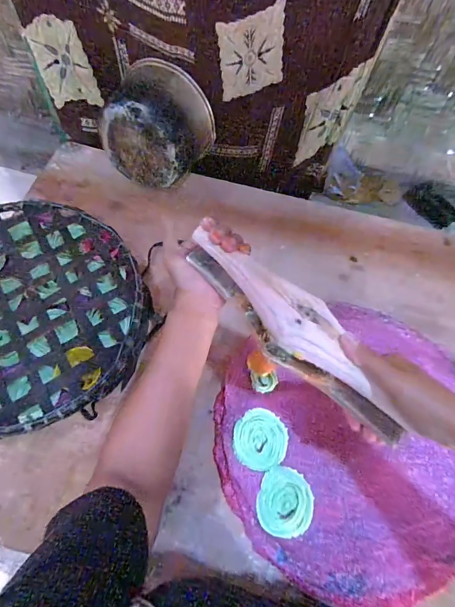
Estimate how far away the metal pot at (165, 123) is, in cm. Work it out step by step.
Opposite edges: (156, 58), (156, 189)
Real size ~ 22.9 cm
Apparent size = 189 - 58 = 131 px
Focal length ~ 360 px
Distance from the camera = focal length * real size / apparent size = 360 * 22.9 / 131 = 62.9 cm
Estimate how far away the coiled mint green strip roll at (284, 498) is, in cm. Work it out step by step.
Opposite edges: (284, 466), (284, 539)
Real size ~ 9.2 cm
Apparent size = 539 - 466 = 73 px
Distance from the camera = focal length * real size / apparent size = 360 * 9.2 / 73 = 45.4 cm
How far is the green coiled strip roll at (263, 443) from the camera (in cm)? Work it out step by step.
Opposite edges: (260, 408), (260, 472)
Real size ~ 8.6 cm
Apparent size = 472 - 408 = 64 px
Distance from the camera = focal length * real size / apparent size = 360 * 8.6 / 64 = 48.4 cm
